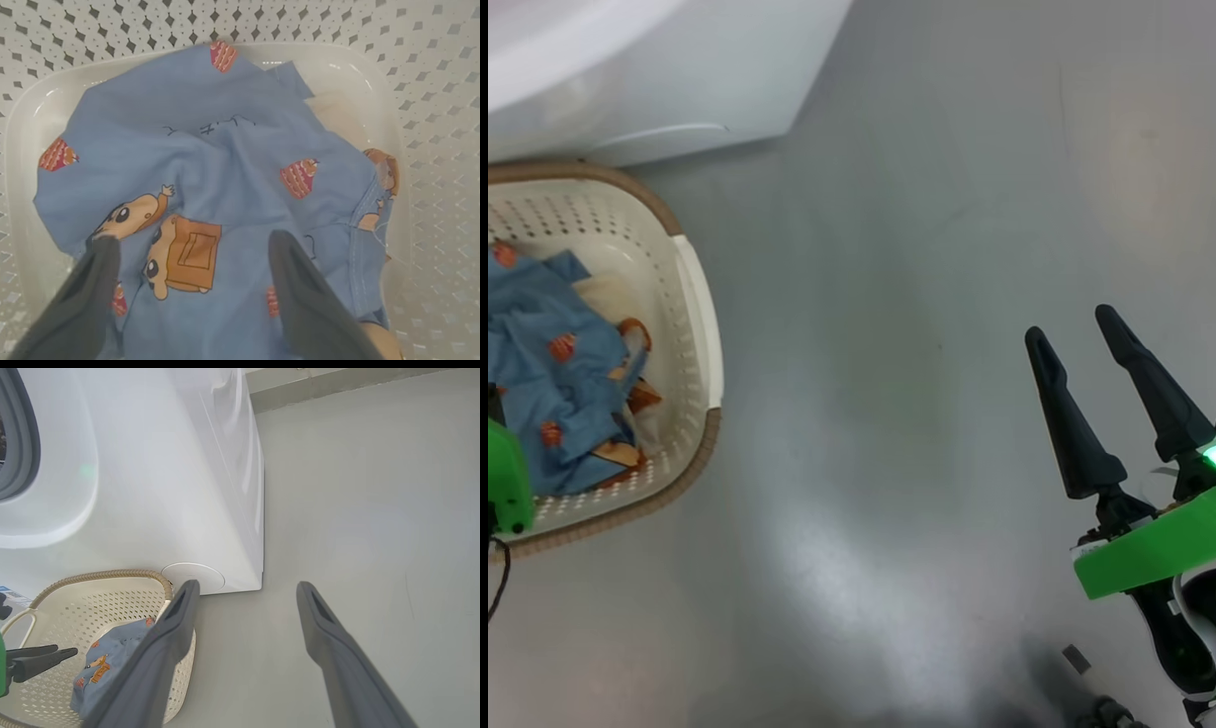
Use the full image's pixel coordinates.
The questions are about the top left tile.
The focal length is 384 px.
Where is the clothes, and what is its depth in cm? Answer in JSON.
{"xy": [206, 161], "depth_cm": 18.8}
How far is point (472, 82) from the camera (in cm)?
17.4
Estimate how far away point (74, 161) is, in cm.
20.8
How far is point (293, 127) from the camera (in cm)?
19.9
